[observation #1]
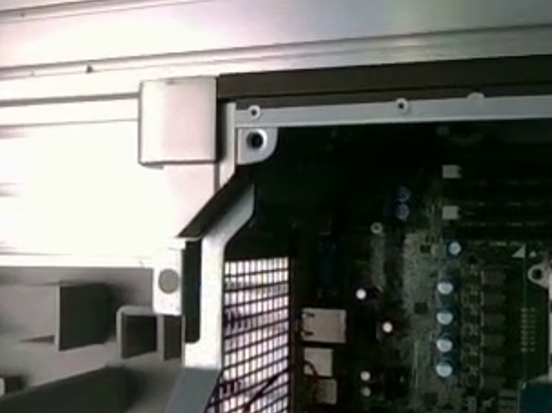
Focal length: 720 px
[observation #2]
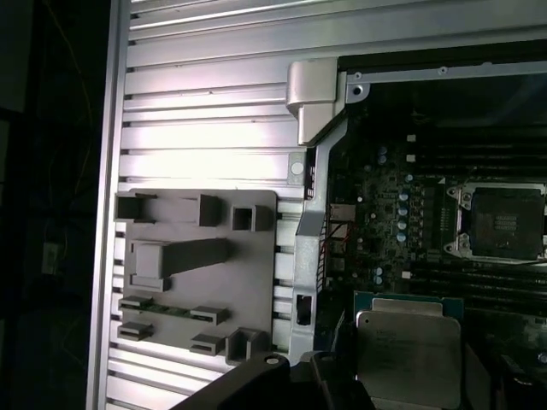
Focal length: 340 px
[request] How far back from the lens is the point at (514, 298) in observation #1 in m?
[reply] 0.314
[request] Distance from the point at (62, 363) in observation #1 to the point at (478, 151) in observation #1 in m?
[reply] 0.271
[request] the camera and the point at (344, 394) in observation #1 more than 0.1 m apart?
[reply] Yes.
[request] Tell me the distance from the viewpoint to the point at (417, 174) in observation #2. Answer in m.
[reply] 0.310
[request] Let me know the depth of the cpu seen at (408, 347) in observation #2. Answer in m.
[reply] 0.149
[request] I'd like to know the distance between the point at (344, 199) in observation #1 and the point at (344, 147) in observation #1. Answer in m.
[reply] 0.041
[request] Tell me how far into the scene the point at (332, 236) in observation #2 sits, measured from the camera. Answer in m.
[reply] 0.314
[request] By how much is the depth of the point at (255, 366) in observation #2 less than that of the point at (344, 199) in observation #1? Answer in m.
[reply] 0.236
